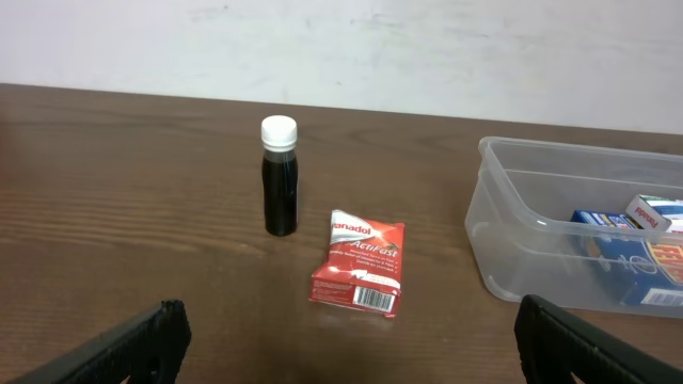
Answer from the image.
Query: If the items were listed from top to bottom as they appear in the image, would the white cap near (x=280, y=132) come after the red sachet near (x=359, y=261)?
Result: no
Query: To fix the centring error on the container near (x=502, y=245), should the camera be rotated left or right?
Result: right
Query: If you read the photo like a line of Hebrew text, does the container near (x=502, y=245) come before or after the middle?
Result: before
Query: If you swept your eyes up from the bottom edge of the picture, which of the white cap near (x=280, y=132) or the red sachet near (x=359, y=261) would you come to first?
Result: the red sachet
